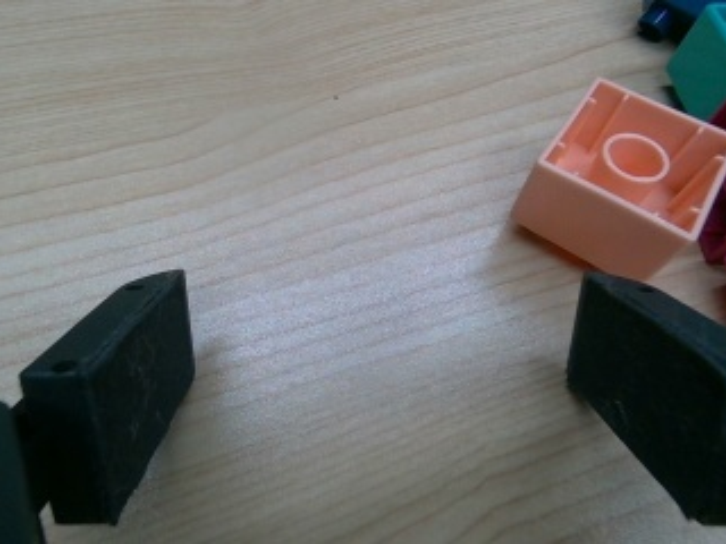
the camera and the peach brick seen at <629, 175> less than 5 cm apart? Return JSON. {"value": false}
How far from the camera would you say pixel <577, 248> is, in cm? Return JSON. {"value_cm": 11.2}
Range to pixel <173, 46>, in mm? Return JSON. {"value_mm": 148}
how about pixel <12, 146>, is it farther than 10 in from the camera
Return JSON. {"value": false}
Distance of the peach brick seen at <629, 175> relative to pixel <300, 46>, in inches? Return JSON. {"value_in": 4.0}
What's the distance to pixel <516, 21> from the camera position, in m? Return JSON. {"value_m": 0.161}
